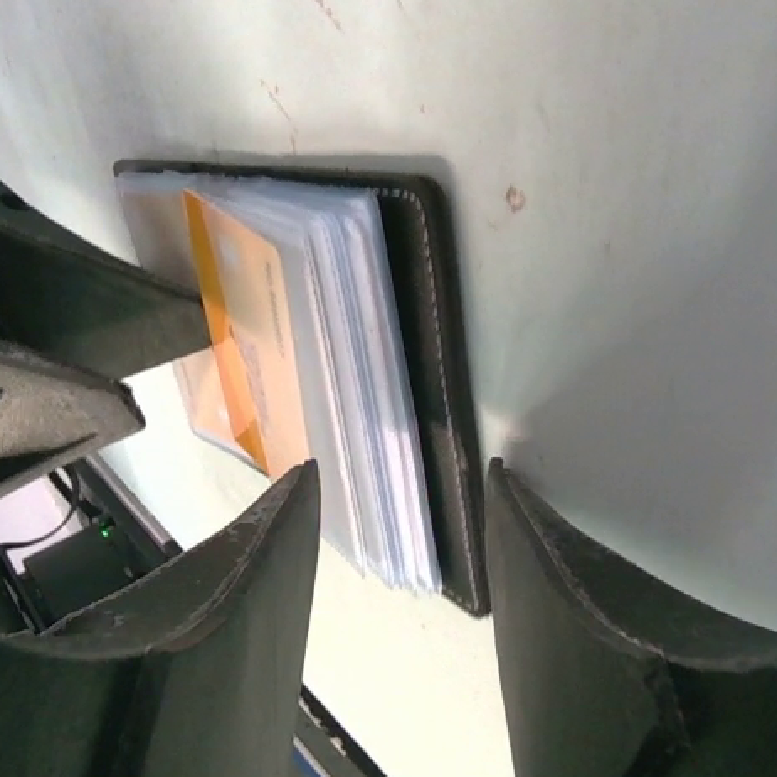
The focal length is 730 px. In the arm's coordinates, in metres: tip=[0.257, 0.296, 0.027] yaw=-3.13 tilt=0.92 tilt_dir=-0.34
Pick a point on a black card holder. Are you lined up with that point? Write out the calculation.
Black card holder: at (409, 192)
Where the gripper would land if lowered straight down: (435, 462)
Offset right in the picture ≈ -0.011 m
Offset up in the picture ≈ 0.055 m
Picture right, in the arm's axes = (cos(yaw), sin(yaw)) = (cos(-3.13), sin(-3.13)) = (-1.000, -0.012)
Picture up, in the arm's axes = (-sin(yaw), cos(yaw)) = (0.012, -1.000)
Move = offset right · picture right + offset up · picture up = -0.011 · (-1.000, -0.012) + 0.055 · (0.012, -1.000) = (0.012, -0.055) m
Target = tip + move = (0.257, 0.296) + (0.012, -0.055) = (0.269, 0.241) m
Length of the move = √(0.012² + (-0.055)²) = 0.056 m
Lined up (within 0.02 m)? 0.056 ≥ 0.02, so no
